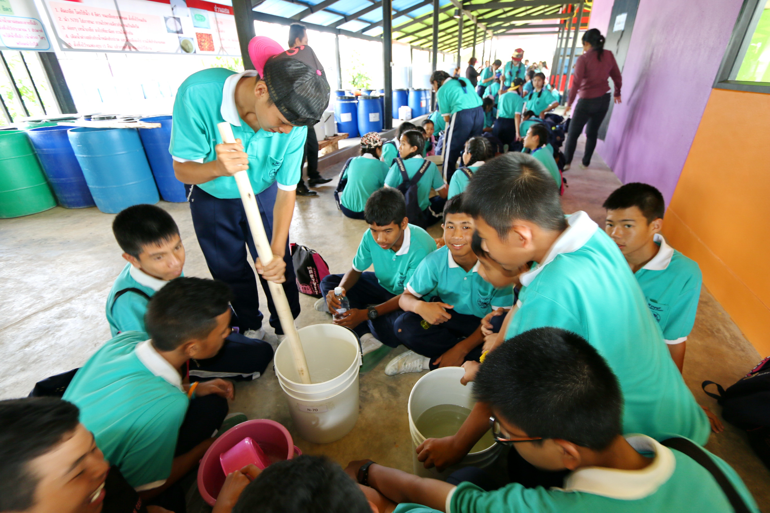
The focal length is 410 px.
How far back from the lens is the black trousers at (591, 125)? Maybe 4.06 meters.
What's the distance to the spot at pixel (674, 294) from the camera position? 1.33 meters or so.
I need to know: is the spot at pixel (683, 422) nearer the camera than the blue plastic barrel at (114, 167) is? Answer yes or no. Yes
